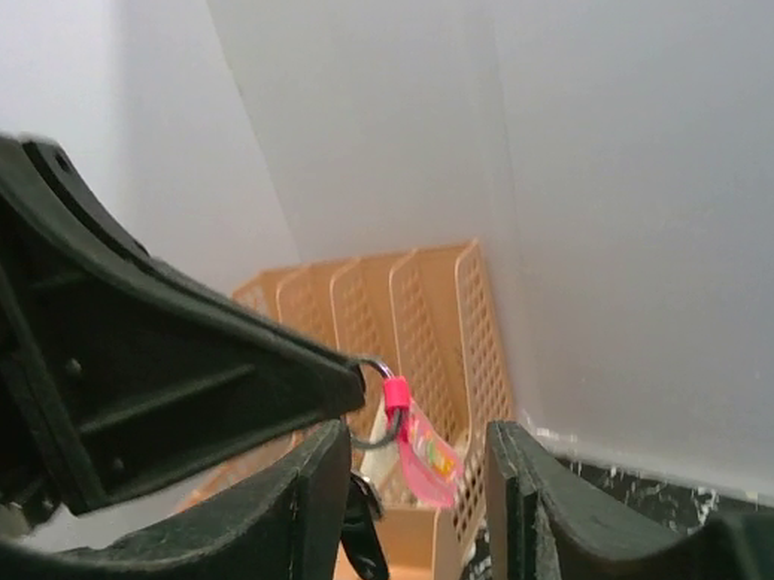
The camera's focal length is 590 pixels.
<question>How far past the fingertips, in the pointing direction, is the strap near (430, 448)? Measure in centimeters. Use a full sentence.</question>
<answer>The approach depth from the fingertips to the strap near (430, 448) is about 1.9 cm.</answer>
